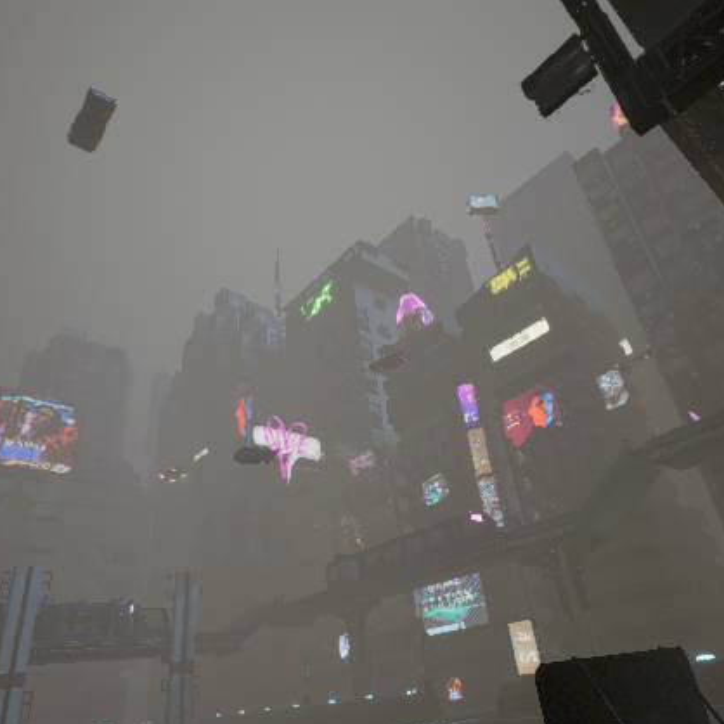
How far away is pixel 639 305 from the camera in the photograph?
50767 millimetres

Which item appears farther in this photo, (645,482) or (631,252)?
(631,252)

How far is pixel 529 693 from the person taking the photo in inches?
1550

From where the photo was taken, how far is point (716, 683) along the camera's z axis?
31229mm

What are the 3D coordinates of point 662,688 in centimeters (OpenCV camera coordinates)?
(787, 856, 1422)

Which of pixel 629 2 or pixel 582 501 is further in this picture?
pixel 582 501

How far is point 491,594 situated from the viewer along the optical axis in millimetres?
56872

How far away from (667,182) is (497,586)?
43866 millimetres

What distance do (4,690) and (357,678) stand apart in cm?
3100

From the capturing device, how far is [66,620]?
172ft

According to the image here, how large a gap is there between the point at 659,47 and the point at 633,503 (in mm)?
37448

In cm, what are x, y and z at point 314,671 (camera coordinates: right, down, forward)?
(-673, 4439, 7859)

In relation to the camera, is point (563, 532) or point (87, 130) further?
point (563, 532)

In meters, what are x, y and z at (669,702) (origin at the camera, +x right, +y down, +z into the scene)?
(8.01, 8.87, 14.13)

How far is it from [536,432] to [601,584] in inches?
578

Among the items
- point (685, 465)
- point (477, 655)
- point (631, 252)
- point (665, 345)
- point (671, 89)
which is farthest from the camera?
point (477, 655)

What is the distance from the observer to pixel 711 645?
44.5 metres

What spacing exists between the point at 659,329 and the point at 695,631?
2528cm

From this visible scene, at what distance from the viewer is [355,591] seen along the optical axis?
183 ft

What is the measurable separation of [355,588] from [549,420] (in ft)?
84.3

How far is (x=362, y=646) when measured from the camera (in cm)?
5747

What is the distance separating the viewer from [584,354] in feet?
195

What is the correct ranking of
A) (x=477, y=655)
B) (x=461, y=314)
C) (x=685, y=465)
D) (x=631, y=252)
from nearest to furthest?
(x=685, y=465)
(x=631, y=252)
(x=477, y=655)
(x=461, y=314)
